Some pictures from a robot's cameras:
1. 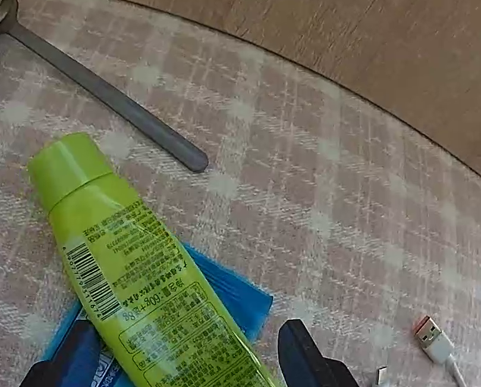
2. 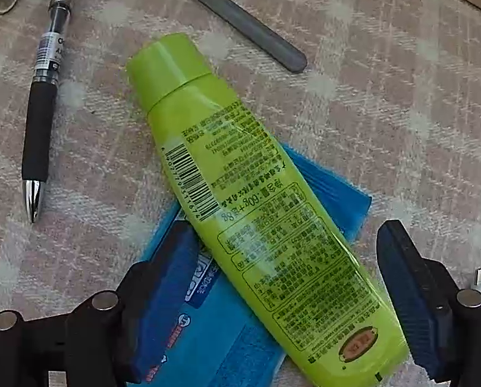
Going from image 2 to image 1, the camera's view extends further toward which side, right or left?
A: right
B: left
A: right
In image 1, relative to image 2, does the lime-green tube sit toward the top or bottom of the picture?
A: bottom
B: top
A: bottom
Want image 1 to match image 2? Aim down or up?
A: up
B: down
B: down
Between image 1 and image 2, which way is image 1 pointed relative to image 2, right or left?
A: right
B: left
A: right
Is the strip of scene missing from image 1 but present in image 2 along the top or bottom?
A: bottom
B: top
A: bottom
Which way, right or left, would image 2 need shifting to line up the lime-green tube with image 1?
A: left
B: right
A: left
